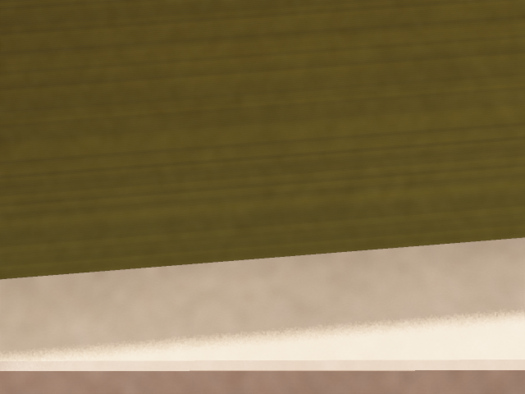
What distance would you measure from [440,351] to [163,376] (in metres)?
0.077

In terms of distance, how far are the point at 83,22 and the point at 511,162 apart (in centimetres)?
14.8

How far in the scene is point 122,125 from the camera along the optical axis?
25.0 cm

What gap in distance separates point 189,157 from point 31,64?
0.057m

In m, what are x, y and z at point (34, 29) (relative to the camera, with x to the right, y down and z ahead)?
(-0.070, -0.051, 0.237)

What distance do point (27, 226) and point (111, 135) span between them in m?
0.044

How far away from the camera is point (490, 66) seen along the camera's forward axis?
250 mm

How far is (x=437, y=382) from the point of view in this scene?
8.24 inches

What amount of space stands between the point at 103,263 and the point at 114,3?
89 mm

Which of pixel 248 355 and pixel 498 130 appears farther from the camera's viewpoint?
pixel 498 130

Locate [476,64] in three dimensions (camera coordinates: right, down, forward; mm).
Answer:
(69, -43, 250)

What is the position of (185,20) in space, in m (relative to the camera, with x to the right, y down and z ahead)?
(-0.024, -0.054, 0.239)

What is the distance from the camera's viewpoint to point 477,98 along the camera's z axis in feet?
0.833

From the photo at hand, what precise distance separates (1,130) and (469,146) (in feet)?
0.504

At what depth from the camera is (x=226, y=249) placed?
0.269 metres

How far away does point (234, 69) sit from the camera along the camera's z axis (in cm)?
24.6

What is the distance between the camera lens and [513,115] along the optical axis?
25.7cm

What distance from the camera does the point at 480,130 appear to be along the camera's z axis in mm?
258

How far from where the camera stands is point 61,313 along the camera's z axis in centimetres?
24.3
